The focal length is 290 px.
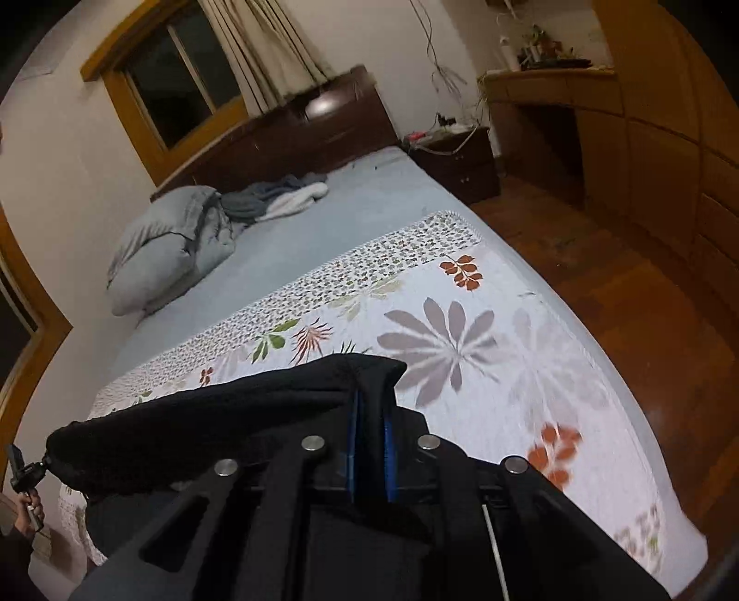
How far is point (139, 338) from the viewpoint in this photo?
1108mm

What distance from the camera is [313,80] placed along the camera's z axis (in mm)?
1308

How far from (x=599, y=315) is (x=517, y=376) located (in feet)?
2.597

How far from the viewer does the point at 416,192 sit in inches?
33.91

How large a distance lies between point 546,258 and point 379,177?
2.677 feet

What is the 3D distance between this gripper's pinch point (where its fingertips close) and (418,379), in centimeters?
23.6

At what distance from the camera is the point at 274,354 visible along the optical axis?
21.21 inches

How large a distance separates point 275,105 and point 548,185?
186.9 centimetres

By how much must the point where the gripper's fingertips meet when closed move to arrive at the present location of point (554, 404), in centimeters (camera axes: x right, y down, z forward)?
(19.9, 6.1, 11.7)

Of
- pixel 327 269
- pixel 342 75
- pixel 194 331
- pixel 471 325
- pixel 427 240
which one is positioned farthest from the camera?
pixel 342 75

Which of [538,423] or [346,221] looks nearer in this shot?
[538,423]

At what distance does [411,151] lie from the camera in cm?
148.0

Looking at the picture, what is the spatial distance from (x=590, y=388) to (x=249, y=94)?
2067 mm

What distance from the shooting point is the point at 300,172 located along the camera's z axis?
1.670 meters

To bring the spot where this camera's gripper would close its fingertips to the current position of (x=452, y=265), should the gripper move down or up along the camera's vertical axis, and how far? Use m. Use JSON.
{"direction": "up", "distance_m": 0.124}

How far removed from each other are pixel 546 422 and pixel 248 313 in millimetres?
725

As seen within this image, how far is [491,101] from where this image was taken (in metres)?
1.435

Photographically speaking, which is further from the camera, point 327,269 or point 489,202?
point 489,202

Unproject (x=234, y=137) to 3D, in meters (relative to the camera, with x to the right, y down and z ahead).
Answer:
(-0.924, -1.214, 1.516)

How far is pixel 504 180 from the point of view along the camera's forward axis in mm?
1748

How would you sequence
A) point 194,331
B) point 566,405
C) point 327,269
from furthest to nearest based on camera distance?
point 194,331 > point 327,269 > point 566,405

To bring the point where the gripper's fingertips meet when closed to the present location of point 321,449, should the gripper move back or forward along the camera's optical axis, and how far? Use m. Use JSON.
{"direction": "back", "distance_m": 0.055}

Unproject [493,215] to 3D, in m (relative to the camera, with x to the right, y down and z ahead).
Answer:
(0.735, -0.578, 1.471)

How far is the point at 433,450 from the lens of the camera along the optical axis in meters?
0.075

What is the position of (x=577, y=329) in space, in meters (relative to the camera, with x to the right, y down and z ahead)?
(0.272, 0.020, 0.296)

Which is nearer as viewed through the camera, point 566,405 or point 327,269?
point 566,405

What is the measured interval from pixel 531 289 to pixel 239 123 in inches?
80.65
